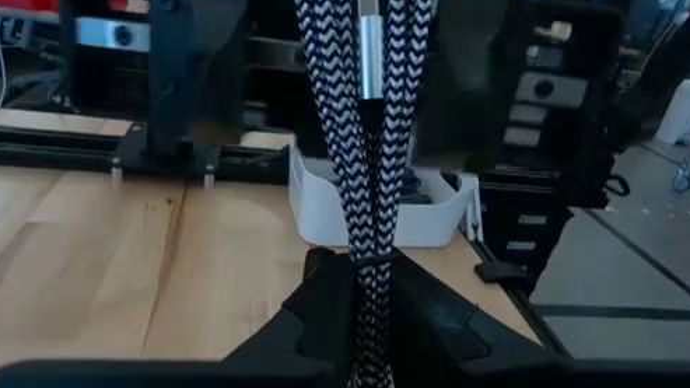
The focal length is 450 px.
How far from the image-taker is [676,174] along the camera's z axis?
378.9 centimetres

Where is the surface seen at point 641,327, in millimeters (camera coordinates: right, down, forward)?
(1207, 542, 1860)

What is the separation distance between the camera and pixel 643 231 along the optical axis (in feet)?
8.86

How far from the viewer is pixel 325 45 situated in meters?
0.09

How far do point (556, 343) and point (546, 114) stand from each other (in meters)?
0.31

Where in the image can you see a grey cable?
(361, 153)

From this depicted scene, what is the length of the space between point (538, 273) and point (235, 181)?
488 mm

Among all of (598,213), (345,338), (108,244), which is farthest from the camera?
(598,213)

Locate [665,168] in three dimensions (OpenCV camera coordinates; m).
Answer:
(2.736, -0.215, 3.924)

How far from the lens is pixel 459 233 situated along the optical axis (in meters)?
0.56

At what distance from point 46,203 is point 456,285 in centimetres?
43.5

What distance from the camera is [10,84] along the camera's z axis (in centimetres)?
265.4

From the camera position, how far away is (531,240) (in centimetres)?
68.9

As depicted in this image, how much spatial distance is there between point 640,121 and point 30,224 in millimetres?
737

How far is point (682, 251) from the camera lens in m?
2.56

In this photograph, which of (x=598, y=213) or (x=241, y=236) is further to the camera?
(x=598, y=213)

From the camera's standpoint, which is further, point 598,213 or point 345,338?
point 598,213

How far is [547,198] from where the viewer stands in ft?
2.21
